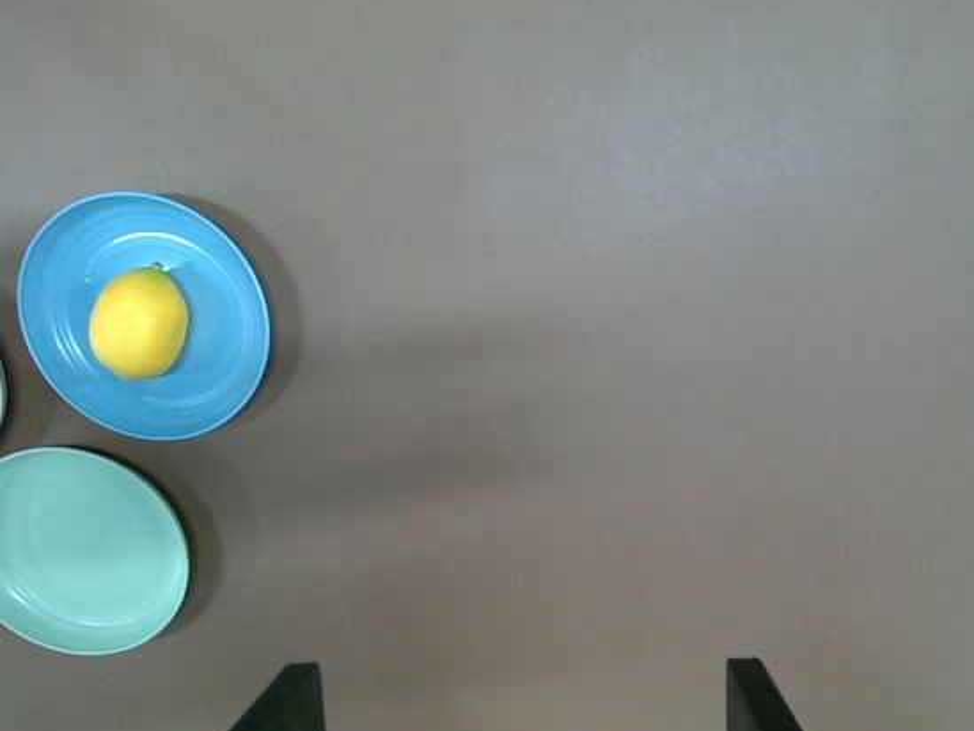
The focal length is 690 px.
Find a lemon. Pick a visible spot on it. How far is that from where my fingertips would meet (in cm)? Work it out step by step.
Where the fingertips would meet: at (526, 669), depth ≈ 16.4 cm
Lemon: at (139, 323), depth ≈ 50.2 cm
Forward = object depth - fingertip depth = 50.2 - 16.4 = 33.8 cm
Right of the fingertips ≈ -30.8 cm
Down from the fingertips ≈ -13.1 cm
Straight-line distance = √(forward² + right² + down²) = √(33.8² + (-30.8)² + (-13.1)²) = 47.6 cm
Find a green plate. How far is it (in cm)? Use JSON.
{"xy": [78, 549], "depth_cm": 59.9}
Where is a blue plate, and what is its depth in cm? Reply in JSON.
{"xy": [222, 373], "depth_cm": 56.8}
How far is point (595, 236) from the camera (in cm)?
55.3
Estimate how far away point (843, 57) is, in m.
0.519
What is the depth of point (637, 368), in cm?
57.7
